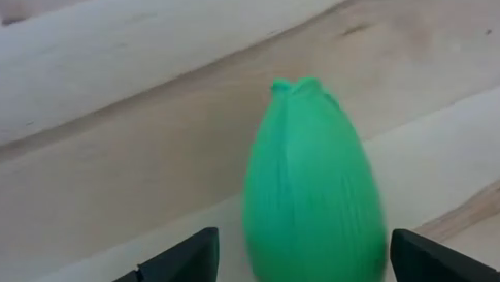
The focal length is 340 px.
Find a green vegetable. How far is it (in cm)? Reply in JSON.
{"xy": [315, 264], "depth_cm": 11.1}
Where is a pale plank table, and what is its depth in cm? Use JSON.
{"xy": [66, 129], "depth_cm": 13.3}
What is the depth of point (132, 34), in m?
0.14
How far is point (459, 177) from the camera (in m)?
0.17
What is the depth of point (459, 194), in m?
0.17
